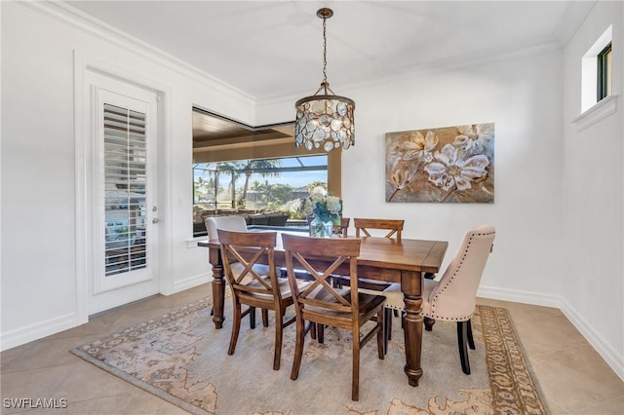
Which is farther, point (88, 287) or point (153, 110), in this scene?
point (153, 110)

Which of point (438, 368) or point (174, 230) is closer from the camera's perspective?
point (438, 368)

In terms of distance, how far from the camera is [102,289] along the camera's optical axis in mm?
3020

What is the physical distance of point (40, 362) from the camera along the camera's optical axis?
2139mm

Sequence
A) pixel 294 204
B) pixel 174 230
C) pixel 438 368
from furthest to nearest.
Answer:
pixel 294 204, pixel 174 230, pixel 438 368

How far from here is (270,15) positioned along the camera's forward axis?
2709 mm

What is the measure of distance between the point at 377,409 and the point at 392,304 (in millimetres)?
656

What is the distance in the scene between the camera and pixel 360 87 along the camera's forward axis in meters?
4.16

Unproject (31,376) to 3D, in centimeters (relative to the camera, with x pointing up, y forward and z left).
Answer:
(-107, 198, 177)

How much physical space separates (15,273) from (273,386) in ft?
7.06

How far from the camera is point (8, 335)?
2326 millimetres

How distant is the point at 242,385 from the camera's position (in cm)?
188

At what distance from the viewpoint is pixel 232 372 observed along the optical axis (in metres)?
2.01

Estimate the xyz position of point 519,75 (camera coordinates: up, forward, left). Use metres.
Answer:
(1.40, 3.33, -2.20)

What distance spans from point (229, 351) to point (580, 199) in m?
3.19

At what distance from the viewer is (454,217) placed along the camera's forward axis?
11.9ft

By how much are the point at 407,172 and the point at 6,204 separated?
376cm

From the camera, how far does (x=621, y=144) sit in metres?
2.06

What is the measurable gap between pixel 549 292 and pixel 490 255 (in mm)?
639

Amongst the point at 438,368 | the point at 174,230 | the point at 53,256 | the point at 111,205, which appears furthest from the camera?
the point at 174,230

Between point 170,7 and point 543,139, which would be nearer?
point 170,7

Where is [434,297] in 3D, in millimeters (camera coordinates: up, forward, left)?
(-571, 1987, -775)

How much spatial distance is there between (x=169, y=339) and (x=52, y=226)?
4.44 ft
